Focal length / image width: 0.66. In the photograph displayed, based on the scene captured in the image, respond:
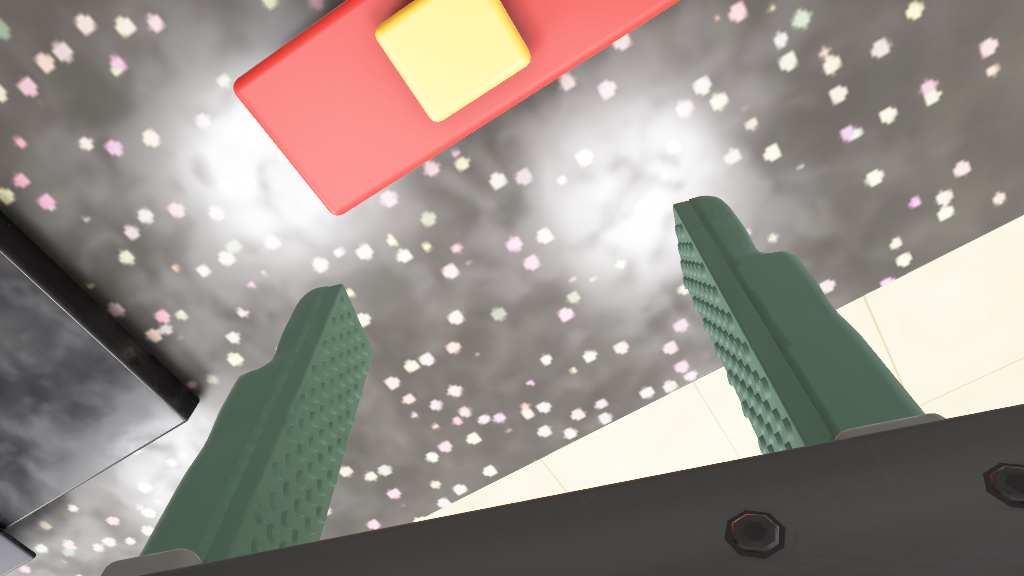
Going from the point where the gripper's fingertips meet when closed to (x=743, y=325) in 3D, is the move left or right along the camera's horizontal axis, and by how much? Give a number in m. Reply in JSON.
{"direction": "right", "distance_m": 0.034}

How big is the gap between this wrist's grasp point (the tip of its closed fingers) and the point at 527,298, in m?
0.251

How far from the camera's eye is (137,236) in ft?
1.235

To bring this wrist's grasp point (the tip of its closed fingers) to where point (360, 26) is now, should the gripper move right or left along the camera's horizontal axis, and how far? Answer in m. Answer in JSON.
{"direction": "left", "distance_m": 0.064}

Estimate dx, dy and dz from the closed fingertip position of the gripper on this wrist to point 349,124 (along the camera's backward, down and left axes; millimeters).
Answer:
(-154, -72, 73)

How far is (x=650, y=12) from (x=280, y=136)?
0.171 m

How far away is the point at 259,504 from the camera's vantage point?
0.322 ft

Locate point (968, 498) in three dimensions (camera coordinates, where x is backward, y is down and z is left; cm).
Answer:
(-5.4, 1.7, -3.6)

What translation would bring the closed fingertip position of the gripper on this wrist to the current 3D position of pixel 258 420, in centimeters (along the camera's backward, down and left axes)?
(4.0, 2.3, 4.2)

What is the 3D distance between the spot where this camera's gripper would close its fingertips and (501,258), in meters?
0.238

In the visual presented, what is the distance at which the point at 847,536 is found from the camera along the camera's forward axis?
5.4cm

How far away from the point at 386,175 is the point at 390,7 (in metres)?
0.073

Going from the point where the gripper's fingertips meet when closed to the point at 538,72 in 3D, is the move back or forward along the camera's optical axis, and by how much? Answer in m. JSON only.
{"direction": "forward", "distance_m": 0.147}

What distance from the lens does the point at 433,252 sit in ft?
1.271

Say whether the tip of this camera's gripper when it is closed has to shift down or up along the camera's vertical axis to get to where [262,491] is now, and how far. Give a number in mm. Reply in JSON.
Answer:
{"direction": "down", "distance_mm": 31}

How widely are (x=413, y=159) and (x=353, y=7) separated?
68mm

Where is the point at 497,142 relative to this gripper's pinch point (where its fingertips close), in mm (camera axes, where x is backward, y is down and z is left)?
(-207, -75, 8)

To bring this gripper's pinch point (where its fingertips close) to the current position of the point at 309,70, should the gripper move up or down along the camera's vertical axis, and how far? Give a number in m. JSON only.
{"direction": "up", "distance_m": 0.093}

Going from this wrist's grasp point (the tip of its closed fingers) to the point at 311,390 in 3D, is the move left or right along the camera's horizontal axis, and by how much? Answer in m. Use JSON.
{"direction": "left", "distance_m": 0.037}

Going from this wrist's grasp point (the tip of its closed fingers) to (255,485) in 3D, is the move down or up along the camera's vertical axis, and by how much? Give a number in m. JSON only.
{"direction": "down", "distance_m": 0.030}
